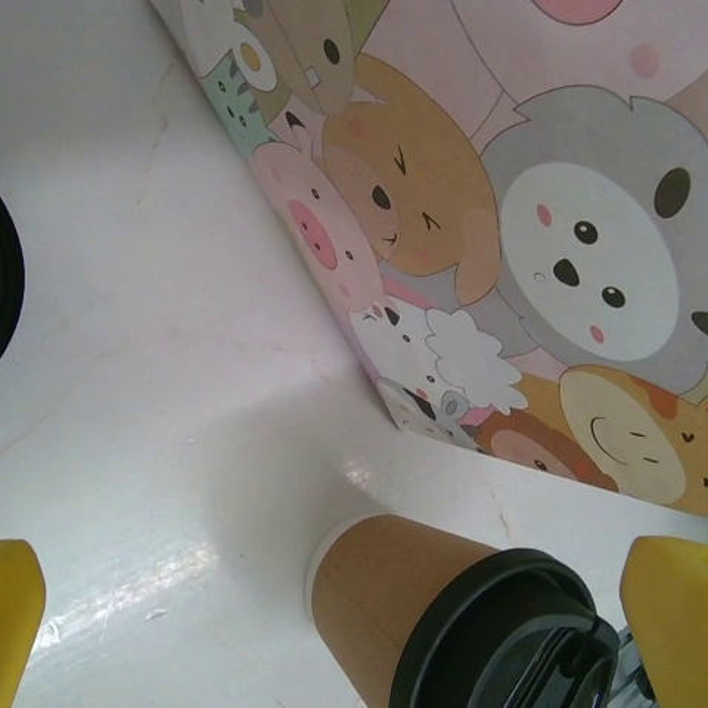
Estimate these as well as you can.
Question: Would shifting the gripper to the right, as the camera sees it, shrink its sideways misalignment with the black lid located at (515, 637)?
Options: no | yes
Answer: yes

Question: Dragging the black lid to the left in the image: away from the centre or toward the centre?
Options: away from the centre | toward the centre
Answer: toward the centre

